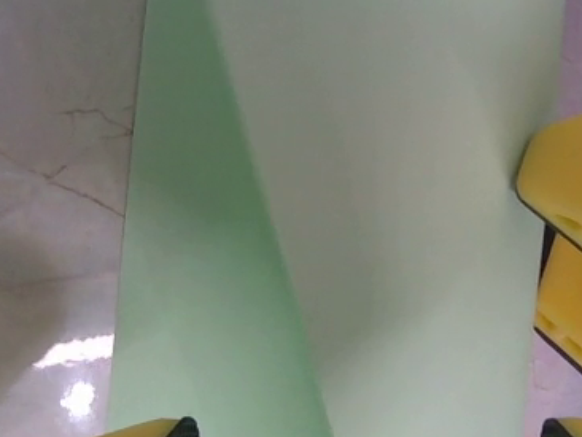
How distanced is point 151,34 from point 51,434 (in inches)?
2.72

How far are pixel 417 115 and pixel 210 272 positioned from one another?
0.172 feet

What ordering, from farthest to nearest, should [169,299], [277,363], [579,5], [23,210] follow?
[579,5] → [277,363] → [169,299] → [23,210]

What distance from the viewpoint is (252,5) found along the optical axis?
109mm

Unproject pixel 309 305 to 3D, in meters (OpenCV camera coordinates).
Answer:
(0.004, 0.018, 0.131)

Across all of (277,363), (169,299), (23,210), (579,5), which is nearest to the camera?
(23,210)

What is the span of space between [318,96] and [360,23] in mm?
17

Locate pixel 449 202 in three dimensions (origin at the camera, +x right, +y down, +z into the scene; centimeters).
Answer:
(3.5, -0.4, 13.5)

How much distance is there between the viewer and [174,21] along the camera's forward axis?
103 millimetres

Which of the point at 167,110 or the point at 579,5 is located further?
the point at 579,5

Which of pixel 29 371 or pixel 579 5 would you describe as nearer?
pixel 29 371

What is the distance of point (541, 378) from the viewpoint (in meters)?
0.24

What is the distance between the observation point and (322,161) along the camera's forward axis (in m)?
0.12

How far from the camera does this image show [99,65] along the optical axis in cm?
9.8

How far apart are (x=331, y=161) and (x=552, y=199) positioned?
0.04 metres

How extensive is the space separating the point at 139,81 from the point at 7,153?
22 mm

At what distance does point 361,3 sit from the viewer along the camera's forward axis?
0.12m

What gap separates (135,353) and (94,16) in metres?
0.06

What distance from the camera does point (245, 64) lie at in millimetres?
112

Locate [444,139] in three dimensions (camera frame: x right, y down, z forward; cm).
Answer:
(3.3, -1.7, 13.2)

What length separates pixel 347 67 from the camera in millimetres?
117

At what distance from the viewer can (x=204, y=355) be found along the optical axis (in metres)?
0.13
